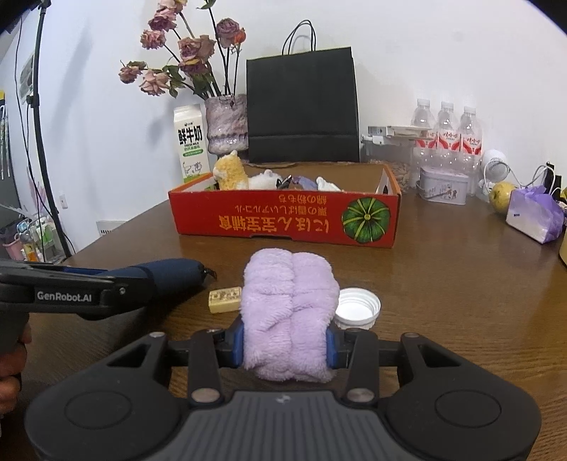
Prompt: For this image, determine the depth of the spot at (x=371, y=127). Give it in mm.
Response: Around 523 millimetres.

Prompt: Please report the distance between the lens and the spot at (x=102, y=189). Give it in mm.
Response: Around 976 millimetres.

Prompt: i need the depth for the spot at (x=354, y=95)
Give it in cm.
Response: Around 45.0 centimetres.

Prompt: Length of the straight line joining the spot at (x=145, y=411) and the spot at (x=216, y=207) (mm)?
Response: Around 328 millimetres.

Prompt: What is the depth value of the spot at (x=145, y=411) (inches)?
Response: Around 1.8 inches.

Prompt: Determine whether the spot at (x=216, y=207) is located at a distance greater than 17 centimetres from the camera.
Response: Yes.

